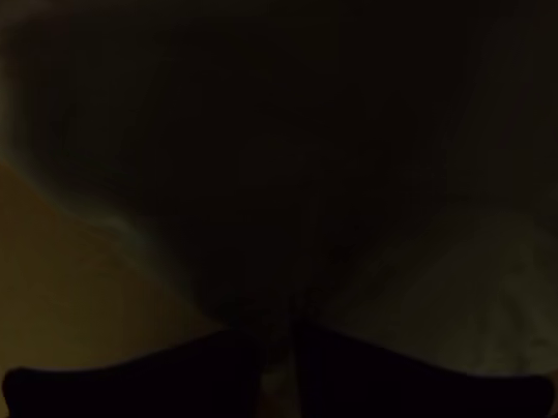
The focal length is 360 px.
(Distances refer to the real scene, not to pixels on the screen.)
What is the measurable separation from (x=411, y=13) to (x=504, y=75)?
0.040 meters

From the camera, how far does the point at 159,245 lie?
0.093 metres

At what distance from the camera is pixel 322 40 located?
0.092 meters

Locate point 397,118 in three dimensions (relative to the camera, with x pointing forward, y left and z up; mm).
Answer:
(93, -32, 25)

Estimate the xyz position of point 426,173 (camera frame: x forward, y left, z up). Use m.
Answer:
(0.095, -0.041, 0.011)

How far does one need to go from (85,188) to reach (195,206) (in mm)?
32

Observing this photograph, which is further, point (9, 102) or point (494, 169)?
point (494, 169)

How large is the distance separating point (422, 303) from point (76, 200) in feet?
0.372

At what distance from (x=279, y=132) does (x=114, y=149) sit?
0.042 m

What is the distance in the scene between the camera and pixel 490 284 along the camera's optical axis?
0.109 metres

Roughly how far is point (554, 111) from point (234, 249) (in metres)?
0.128

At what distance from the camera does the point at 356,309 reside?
4.16 inches

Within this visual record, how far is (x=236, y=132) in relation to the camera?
8.7 cm

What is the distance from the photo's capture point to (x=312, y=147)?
0.294 ft

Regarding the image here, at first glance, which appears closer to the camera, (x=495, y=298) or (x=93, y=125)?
(x=93, y=125)

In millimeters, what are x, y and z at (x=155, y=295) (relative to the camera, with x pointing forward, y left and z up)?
(115, 42, -29)

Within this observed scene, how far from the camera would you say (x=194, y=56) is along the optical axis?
0.090m

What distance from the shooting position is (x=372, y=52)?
0.095 m

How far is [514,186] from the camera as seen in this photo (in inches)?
4.27

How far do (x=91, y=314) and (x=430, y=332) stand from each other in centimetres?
12.3
